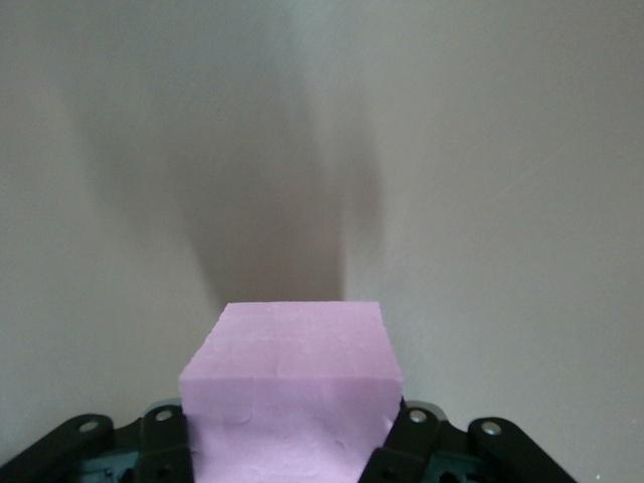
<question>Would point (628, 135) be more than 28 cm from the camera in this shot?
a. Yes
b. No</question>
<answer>b</answer>
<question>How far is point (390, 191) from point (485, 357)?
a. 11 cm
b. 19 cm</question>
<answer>a</answer>
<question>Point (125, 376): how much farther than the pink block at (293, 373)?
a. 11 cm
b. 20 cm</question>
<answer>a</answer>
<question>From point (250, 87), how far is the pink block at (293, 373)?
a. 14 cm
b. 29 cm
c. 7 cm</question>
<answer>a</answer>
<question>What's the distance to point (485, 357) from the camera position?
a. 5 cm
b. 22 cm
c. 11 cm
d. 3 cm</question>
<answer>b</answer>
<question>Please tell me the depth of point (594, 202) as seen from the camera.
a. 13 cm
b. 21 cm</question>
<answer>b</answer>
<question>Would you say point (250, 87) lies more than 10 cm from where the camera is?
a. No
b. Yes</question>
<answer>b</answer>
